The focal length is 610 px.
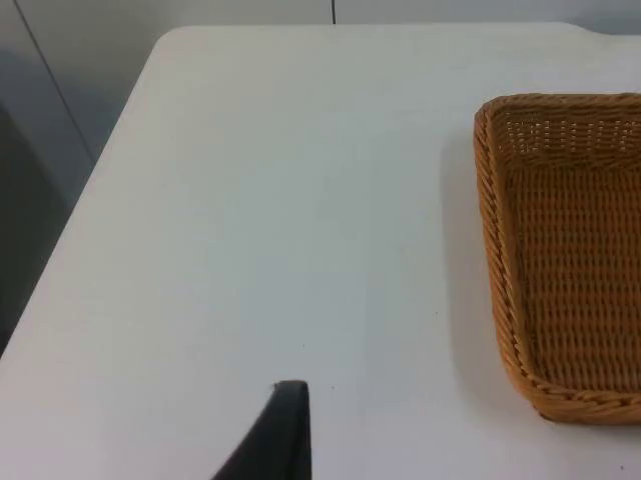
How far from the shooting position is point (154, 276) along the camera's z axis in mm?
521

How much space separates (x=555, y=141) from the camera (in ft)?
1.832

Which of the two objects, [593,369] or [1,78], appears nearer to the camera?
[593,369]

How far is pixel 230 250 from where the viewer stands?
534 mm

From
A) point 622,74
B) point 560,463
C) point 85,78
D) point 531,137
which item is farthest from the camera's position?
point 85,78

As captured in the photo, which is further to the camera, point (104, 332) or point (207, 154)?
point (207, 154)

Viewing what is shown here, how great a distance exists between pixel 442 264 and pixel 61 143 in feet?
2.340

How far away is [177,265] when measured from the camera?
527mm

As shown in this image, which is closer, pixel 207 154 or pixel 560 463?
pixel 560 463

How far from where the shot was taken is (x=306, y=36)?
75.8cm

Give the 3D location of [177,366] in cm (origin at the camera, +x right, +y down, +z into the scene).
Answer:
(-11.0, 8.7, 46.2)

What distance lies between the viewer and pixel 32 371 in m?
0.468

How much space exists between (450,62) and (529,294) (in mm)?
335

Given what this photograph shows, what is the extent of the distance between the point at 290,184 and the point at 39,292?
0.238 metres

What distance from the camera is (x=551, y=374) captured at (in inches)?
16.86

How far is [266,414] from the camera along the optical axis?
5.21 inches

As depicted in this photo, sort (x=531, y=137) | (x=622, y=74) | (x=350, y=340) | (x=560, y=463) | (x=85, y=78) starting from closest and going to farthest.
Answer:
(x=560, y=463), (x=350, y=340), (x=531, y=137), (x=622, y=74), (x=85, y=78)

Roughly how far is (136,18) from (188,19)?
0.224 ft

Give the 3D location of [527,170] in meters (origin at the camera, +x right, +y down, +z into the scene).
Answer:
(0.185, -0.074, 0.563)

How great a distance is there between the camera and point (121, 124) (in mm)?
665

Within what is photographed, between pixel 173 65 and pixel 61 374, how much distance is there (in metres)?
0.416

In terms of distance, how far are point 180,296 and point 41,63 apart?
0.544 meters

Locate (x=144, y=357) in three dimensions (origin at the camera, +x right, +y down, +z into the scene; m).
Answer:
(-0.136, 0.081, 0.469)
